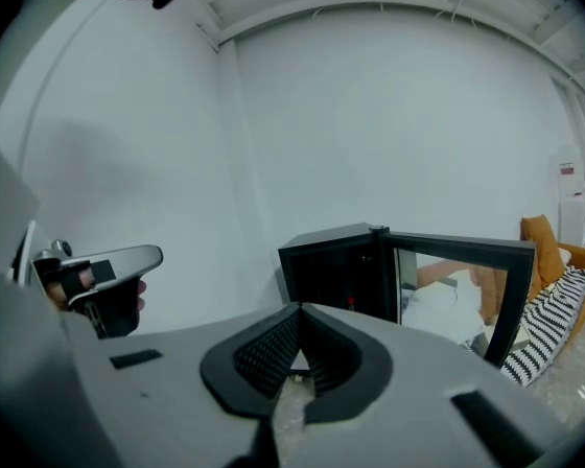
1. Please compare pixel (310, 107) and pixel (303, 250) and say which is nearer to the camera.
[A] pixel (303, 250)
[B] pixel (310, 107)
[A] pixel (303, 250)
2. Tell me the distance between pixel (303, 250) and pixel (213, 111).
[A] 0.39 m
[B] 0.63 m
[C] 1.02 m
[C] 1.02 m
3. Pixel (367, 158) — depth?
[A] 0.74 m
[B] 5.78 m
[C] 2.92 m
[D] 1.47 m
[A] 0.74 m
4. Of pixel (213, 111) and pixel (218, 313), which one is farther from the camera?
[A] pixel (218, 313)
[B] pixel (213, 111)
[B] pixel (213, 111)
